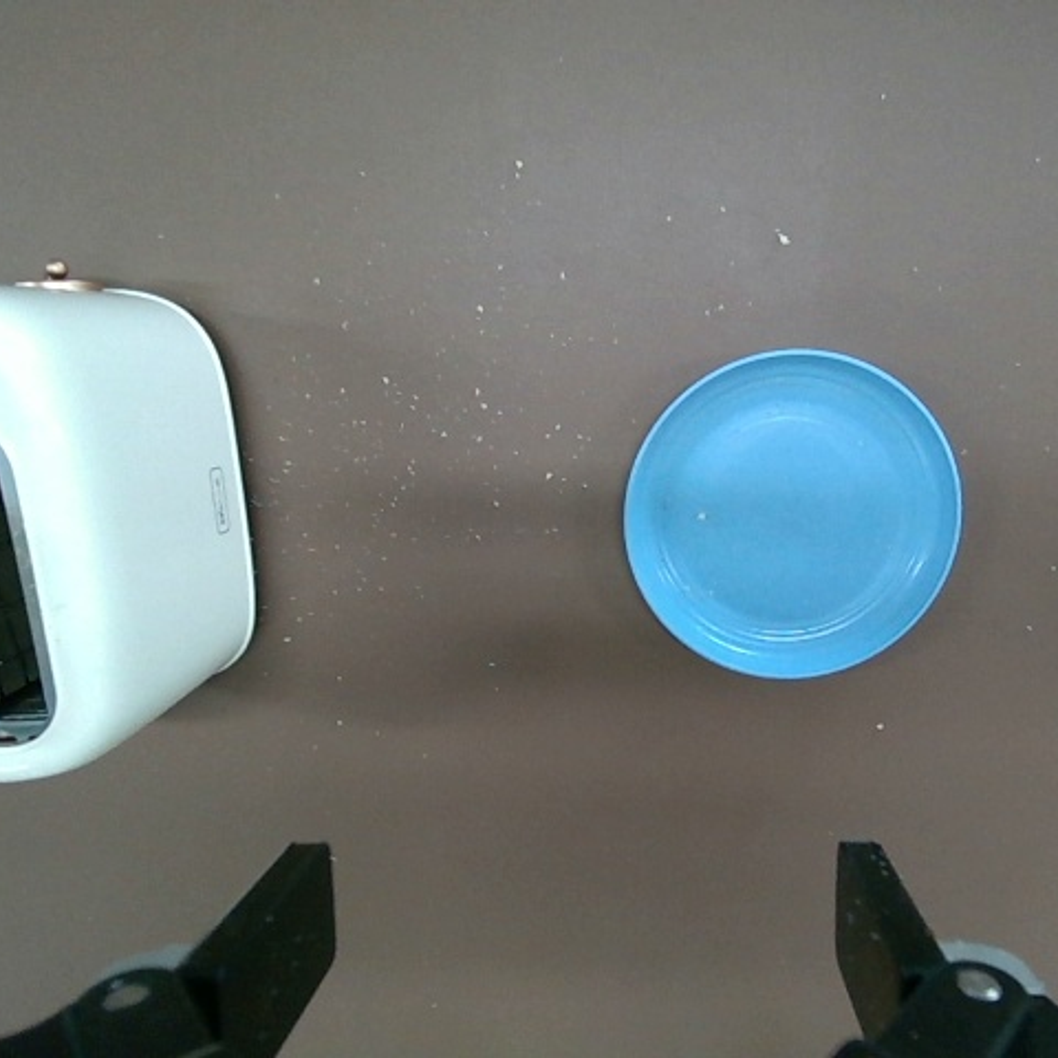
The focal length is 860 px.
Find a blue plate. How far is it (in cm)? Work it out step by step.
Location: (794, 497)
Endpoints: (624, 513), (959, 513)
Size in the image = 959 - 624 = 335 px
Real size: about 19.8 cm
Depth = focal length * real size / size in the image = 860 * 19.8 / 335 = 50.8 cm
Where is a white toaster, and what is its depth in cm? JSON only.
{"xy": [89, 516], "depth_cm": 36.7}
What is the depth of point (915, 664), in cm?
54.9
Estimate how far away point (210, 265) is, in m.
0.49
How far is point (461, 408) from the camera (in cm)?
50.9
